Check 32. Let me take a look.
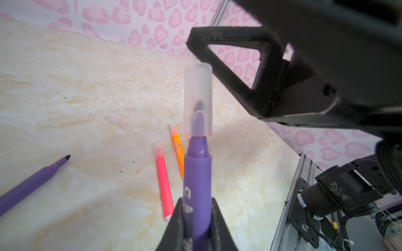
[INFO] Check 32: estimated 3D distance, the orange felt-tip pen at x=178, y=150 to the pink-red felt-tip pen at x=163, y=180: 2.8 inches
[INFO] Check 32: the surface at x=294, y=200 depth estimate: 14.1 inches
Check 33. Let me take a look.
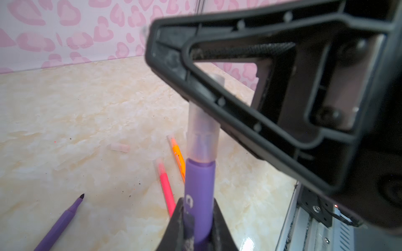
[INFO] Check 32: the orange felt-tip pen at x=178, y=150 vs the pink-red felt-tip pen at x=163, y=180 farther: The orange felt-tip pen
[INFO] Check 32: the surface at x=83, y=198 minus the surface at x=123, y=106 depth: -5.5 inches
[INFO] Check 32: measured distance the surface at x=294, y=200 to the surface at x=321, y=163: 14.8 inches
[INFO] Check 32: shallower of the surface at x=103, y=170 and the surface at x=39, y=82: The surface at x=103, y=170
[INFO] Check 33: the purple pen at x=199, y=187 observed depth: 2.6 inches
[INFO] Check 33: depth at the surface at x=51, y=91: 14.4 inches
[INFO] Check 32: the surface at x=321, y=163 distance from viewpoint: 23.6 inches
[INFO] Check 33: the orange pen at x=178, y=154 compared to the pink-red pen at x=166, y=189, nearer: The pink-red pen
